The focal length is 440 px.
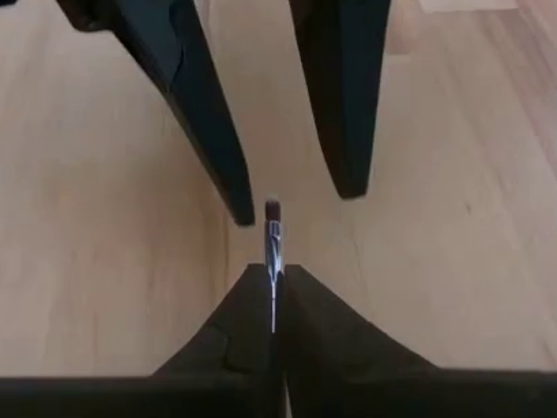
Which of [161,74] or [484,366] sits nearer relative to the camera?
[161,74]

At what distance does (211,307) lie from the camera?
0.121 metres

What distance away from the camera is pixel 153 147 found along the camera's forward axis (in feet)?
0.484

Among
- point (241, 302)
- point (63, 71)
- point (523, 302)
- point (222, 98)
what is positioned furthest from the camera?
point (63, 71)

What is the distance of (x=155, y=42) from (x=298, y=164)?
66mm

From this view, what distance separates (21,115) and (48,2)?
0.067 m

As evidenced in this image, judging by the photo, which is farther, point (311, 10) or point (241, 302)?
point (311, 10)

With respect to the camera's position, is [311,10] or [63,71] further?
[63,71]

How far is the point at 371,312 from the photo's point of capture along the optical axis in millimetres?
125

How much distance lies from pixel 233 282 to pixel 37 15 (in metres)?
0.149

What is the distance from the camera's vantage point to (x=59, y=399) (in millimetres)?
33

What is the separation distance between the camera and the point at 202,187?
14.1 centimetres

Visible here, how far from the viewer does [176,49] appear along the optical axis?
0.098 meters

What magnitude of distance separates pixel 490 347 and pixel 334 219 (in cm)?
5.4

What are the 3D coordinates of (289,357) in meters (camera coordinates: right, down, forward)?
(0.002, 0.029, 0.087)

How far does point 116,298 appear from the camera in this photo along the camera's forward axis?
120 mm

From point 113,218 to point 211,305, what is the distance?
1.65 inches

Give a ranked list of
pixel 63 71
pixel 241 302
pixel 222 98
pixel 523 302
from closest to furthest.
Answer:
pixel 241 302, pixel 222 98, pixel 523 302, pixel 63 71

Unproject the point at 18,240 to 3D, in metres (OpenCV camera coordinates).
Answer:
(-0.079, 0.010, 0.126)

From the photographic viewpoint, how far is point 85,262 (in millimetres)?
125

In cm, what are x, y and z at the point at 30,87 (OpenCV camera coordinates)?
(-9.4, -4.6, 15.8)

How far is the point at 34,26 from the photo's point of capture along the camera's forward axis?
176 mm

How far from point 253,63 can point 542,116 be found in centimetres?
10.6
